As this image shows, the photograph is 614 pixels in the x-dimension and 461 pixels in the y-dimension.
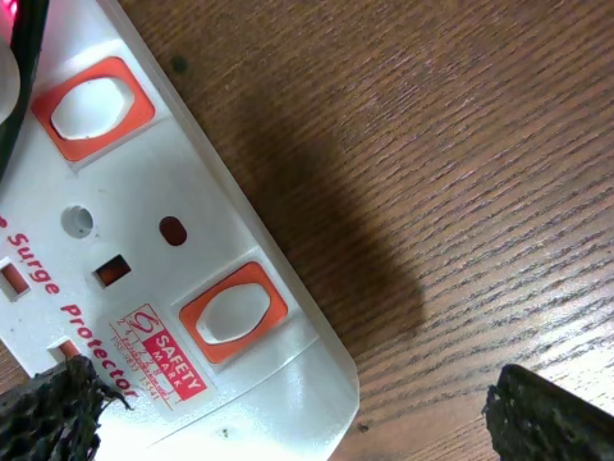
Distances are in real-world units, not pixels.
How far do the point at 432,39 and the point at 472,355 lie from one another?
87mm

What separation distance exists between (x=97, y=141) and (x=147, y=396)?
2.41 inches

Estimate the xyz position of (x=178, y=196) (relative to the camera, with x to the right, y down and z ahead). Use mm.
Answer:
(-30, -8, 95)

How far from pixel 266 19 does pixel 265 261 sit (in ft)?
0.201

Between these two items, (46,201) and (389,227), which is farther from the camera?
(389,227)

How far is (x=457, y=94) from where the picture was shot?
4.19 inches

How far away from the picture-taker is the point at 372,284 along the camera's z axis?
0.117 meters

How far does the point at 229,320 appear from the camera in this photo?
0.321 feet

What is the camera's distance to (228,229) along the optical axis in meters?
0.097

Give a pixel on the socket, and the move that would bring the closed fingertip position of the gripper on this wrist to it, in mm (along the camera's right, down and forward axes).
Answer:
[150, 243], offset (-34, -31, 1)

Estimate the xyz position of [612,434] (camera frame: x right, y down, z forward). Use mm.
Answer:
(46, 31, 63)

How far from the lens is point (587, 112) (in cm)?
10.6

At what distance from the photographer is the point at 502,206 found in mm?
112

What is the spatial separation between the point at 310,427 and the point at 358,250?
4.7cm

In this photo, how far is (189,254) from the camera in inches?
3.79

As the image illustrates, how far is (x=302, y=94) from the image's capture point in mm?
108
